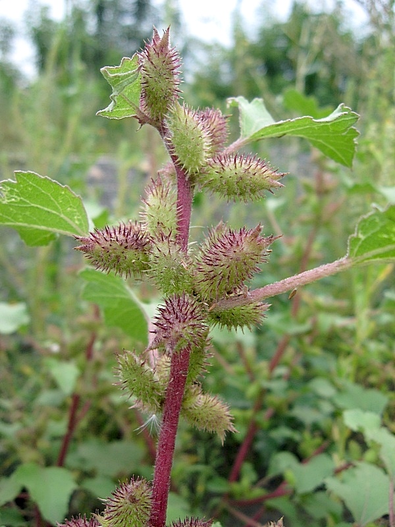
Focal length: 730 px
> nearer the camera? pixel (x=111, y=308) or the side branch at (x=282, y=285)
side branch at (x=282, y=285)
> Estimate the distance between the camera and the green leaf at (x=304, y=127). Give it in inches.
7.5
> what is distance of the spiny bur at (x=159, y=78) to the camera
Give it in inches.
6.7
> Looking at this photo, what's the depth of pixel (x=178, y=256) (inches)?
6.6
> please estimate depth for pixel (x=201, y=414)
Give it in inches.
7.0
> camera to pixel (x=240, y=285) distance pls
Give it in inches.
6.7
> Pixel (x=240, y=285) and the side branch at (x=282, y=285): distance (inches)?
0.4
